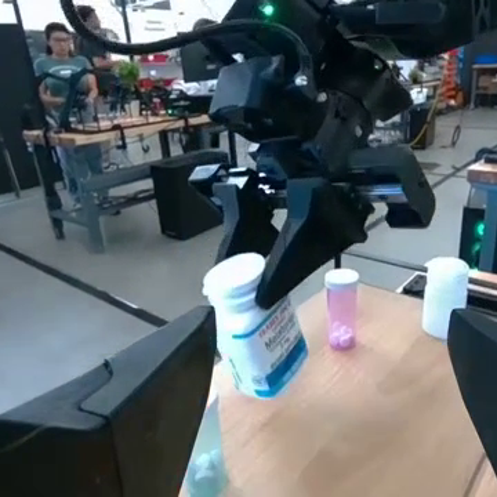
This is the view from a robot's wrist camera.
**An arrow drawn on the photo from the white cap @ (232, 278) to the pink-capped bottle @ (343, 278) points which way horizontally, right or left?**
Right.

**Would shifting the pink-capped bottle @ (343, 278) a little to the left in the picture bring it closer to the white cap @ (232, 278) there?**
Yes.

